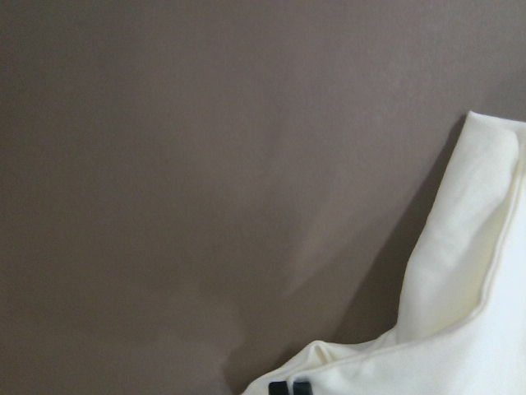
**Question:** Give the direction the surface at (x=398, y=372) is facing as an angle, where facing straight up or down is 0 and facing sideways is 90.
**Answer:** About 3°.

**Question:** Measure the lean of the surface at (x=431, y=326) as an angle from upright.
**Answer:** About 67°.

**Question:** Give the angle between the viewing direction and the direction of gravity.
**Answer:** About 11°.

